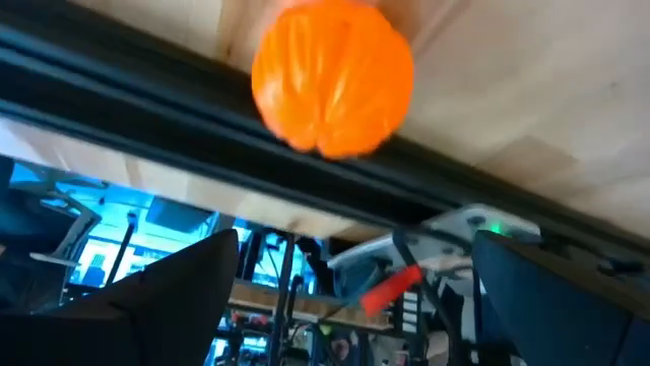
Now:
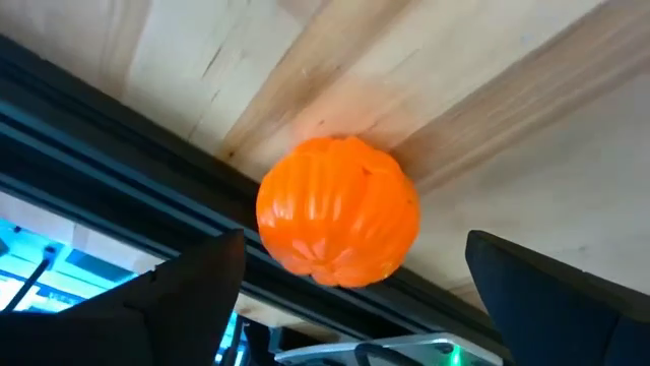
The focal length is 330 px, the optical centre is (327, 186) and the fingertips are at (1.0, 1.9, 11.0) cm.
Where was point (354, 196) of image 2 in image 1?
[335, 48]
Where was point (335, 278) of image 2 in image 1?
[337, 142]
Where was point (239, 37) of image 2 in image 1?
out of view
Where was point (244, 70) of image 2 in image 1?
out of view
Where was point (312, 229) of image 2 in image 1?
[300, 90]
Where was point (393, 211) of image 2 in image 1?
[377, 57]
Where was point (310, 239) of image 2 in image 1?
[300, 102]
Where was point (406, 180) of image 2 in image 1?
[395, 31]
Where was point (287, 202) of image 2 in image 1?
[275, 72]
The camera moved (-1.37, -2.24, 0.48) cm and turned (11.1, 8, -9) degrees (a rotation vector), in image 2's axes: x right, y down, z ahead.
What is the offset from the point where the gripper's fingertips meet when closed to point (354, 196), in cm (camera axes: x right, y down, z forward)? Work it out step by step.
Match in image 1: (335, 48)
Lens distortion: small
With the camera's turn undone = (335, 48) rotated by (-11.1, -8, 9) degrees = (305, 117)
Shift in y = 117 − 196 = -79 px
Pixels from centre = 117 − 186 = -69 px
Depth = (focal length × move down − pixels from centre × move ahead) / shift = (330 × (-2.24) − (-69) × 0.48) / (-79) = (-739.2 − (-33.12)) / (-79) = -706.08 / (-79) = 8.9 cm
Right of the camera = (x − centre x) × depth / focal length = (354 − 327) × 8.9 / 330 = 0.7 cm
Down from the camera = (y − centre y) × depth / focal length = (196 − 186) × 8.9 / 330 = 0.3 cm
From the fingertips = (right, down, depth) − fingertips = (0.7, 0.3, 8.9) − (1.0, 1.9, 11.0) = (-0.3, -1.6, -2.1) cm
Between the fingers? no
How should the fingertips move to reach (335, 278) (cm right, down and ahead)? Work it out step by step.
Match in image 1: (337, 142)
Lens distortion: small
With the camera's turn undone = (337, 142) rotated by (-11.1, -8, 9) degrees = (293, 204)
Shift in y = 204 − 278 = -74 px
Pixels from centre = 204 − 186 = 18 px
Depth = (focal length × move down − pixels from centre × move ahead) / shift = (330 × (-2.24) − 18 × 0.48) / (-74) = (-739.2 − 8.64) / (-74) = -747.84 / (-74) = 10.1 cm
Right of the camera = (x − centre x) × depth / focal length = (335 − 327) × 10.1 / 330 = 0.2 cm
Down from the camera = (y − centre y) × depth / focal length = (278 − 186) × 10.1 / 330 = 2.8 cm
From the fingertips = (right, down, depth) − fingertips = (0.2, 2.8, 10.1) − (1.0, 1.9, 11.0) = (-0.8, 0.9, -0.9) cm
Between the fingers? yes
